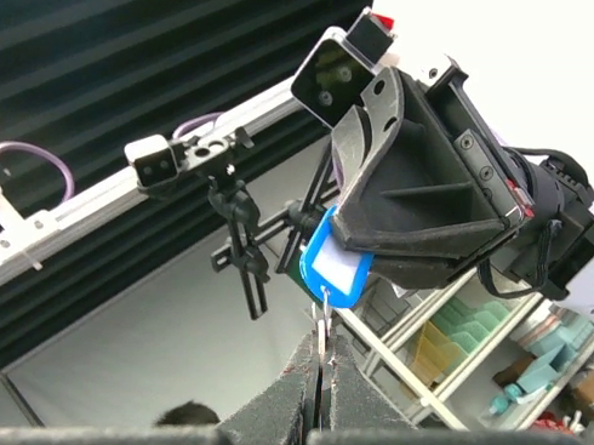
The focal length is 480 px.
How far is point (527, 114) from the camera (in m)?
0.61
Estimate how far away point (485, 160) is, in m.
0.20
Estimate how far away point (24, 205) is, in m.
1.91
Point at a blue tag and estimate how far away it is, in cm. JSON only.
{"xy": [333, 269], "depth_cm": 15.8}
